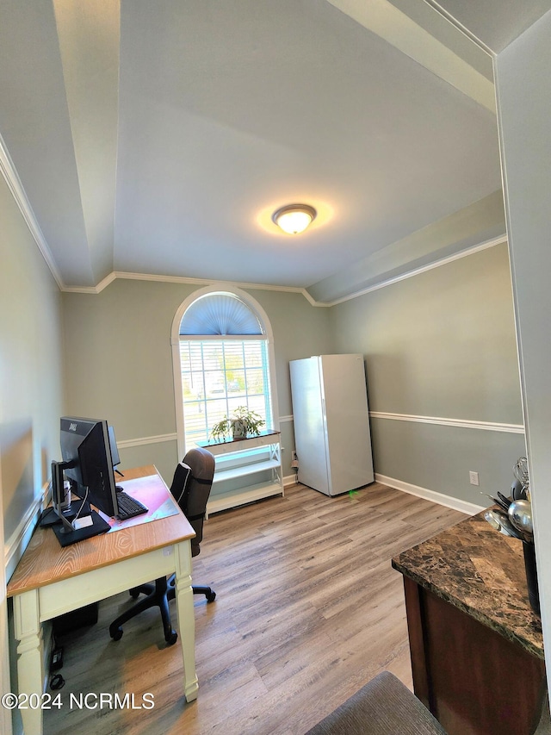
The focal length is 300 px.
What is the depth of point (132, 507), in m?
1.664
